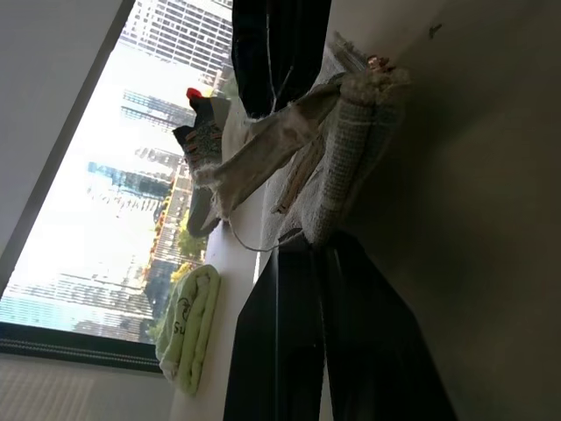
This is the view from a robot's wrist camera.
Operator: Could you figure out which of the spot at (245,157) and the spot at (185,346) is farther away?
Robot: The more distant is the spot at (185,346).
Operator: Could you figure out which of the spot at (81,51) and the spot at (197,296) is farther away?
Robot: The more distant is the spot at (81,51).
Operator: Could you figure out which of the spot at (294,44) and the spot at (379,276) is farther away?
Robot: The more distant is the spot at (294,44).
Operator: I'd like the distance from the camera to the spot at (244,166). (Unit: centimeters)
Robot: Maybe 10.6cm.
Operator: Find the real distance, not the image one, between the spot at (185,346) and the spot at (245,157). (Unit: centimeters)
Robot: My estimate is 37.4cm.
